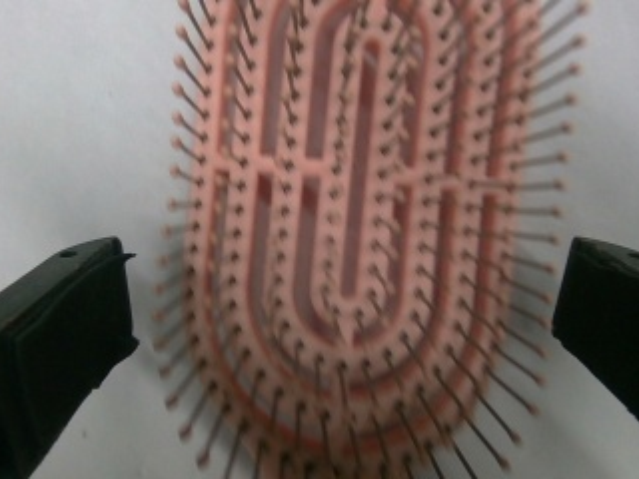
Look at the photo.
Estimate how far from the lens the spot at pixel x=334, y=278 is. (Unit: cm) 9.3cm
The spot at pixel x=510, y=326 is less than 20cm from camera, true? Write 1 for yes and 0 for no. 1
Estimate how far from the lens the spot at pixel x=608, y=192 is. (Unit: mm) 104mm
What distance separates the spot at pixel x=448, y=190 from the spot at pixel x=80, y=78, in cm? 8.8cm
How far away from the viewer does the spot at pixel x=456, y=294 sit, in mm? 96mm
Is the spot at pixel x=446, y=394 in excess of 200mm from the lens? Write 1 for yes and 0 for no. 0
